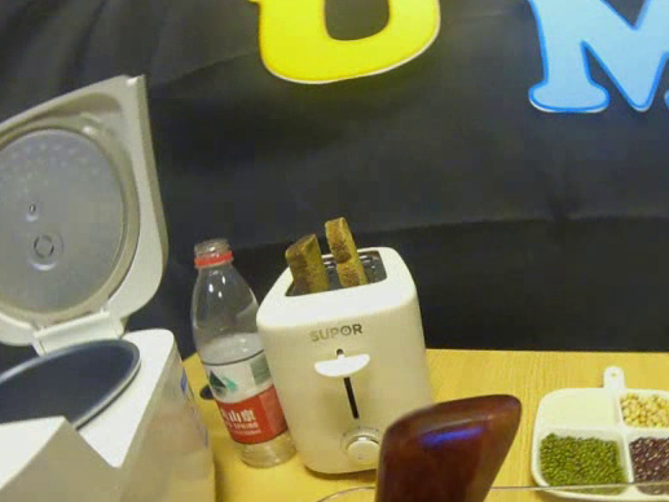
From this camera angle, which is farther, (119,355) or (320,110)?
(320,110)

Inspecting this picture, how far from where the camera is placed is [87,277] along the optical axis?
32.3cm

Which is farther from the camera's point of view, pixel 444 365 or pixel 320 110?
pixel 320 110

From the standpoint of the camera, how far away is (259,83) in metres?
0.622

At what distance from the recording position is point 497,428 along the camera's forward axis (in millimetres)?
65

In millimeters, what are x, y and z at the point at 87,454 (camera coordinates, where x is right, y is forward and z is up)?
(-108, 130, -82)

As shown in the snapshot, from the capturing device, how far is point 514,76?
0.498 m

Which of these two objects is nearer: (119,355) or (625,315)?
(119,355)

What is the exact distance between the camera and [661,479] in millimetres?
186

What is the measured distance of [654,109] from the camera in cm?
42.5

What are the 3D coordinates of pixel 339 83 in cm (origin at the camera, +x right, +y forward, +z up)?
(-0.6, 57.8, 28.5)

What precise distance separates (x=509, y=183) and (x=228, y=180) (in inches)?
16.83

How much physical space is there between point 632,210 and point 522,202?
0.510 feet

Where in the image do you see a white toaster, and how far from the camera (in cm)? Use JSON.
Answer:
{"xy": [343, 369], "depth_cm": 26.8}

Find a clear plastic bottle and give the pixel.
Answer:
(236, 369)

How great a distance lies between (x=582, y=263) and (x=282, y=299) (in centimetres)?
41.7

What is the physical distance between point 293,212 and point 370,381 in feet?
1.339

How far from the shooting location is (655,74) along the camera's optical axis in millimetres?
416

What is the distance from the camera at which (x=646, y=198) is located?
17.60 inches
